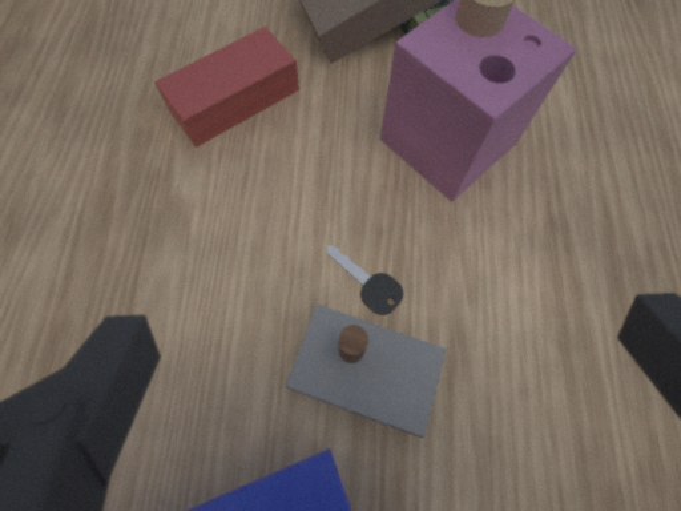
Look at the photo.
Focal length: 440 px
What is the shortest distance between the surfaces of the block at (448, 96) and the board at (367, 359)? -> roughly 92 mm
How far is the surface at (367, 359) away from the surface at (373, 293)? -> roughly 40 mm
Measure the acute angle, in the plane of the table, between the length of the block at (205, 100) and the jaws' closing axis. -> roughly 34 deg
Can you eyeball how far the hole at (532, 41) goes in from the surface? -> roughly 3 mm
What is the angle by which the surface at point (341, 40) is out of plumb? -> roughly 0 deg
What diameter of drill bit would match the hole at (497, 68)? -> roughly 18 mm
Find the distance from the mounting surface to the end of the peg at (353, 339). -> roughly 27 mm
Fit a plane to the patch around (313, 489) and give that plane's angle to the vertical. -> roughly 90 deg
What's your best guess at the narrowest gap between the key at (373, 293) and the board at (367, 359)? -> roughly 9 mm
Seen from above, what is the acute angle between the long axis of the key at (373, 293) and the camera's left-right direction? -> roughly 43 deg
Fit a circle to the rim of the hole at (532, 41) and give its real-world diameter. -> roughly 9 mm
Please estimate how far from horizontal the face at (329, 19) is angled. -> roughly 18 deg
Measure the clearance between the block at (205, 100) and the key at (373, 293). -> roughly 106 mm
